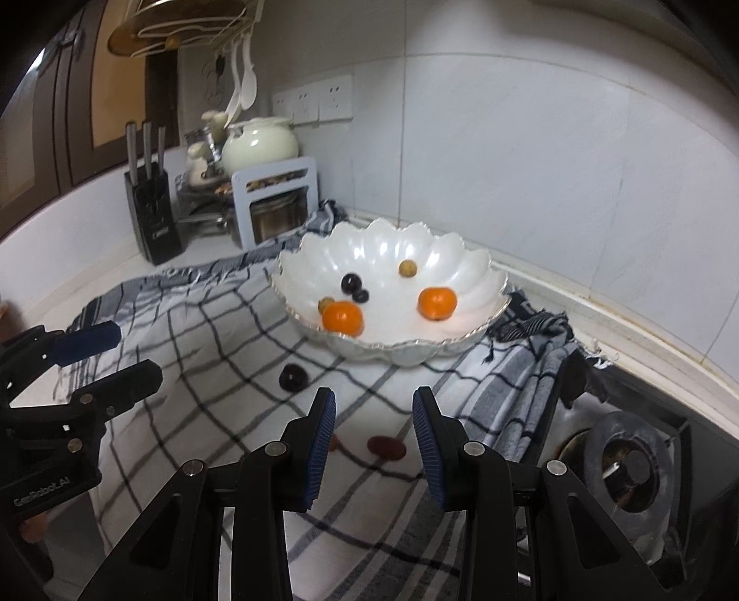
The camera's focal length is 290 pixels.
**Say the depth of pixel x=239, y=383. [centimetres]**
26.9cm

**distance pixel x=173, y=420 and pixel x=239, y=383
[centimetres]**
8.6cm

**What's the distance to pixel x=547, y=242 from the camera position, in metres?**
0.338m

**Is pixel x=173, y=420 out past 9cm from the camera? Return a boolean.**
true

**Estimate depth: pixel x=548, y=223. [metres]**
0.323m

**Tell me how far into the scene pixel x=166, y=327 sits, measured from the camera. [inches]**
12.9in

